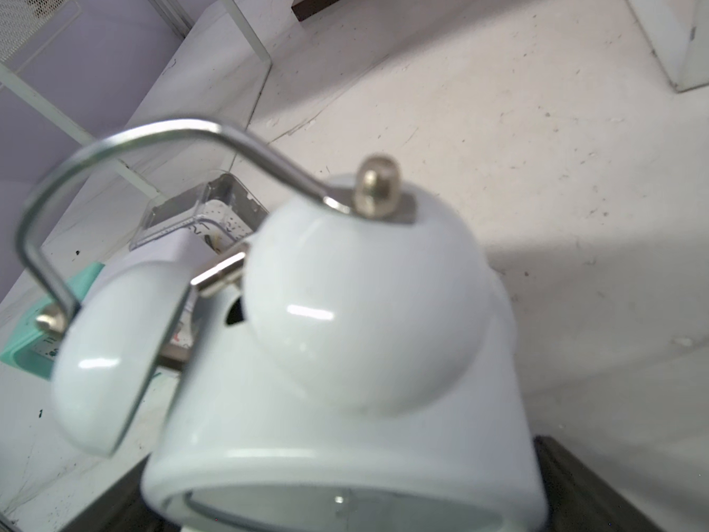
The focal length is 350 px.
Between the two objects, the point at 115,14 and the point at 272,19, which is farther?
the point at 115,14

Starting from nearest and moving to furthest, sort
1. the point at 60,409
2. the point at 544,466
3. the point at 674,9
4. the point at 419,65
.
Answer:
1. the point at 60,409
2. the point at 544,466
3. the point at 674,9
4. the point at 419,65

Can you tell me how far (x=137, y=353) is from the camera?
0.199ft

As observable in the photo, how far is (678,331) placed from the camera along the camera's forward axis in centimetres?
10.7

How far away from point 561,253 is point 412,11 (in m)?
0.237

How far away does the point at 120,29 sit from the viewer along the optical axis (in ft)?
1.996

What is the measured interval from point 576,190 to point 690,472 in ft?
0.302

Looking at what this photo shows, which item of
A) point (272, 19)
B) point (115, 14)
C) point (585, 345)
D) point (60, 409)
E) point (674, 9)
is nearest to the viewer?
point (60, 409)

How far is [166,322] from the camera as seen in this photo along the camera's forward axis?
0.207 ft

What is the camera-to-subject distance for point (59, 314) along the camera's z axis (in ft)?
0.219

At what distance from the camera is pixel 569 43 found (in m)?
0.182

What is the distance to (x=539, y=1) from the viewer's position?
0.688 feet

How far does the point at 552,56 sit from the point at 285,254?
202 millimetres

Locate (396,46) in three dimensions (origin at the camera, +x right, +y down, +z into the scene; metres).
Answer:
(0.031, -0.154, 0.263)

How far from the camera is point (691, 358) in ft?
0.336

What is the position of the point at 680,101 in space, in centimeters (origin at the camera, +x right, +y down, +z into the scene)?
(12.9, -6.1, 13.9)

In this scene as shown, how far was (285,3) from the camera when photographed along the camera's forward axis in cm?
44.2

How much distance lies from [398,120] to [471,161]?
0.209ft

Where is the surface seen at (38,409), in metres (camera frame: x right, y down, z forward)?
(-0.226, 0.096, 0.255)

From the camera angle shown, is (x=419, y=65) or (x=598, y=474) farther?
(x=419, y=65)

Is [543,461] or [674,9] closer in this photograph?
[543,461]

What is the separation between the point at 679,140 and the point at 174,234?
206 millimetres

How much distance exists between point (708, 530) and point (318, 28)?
40.6 cm
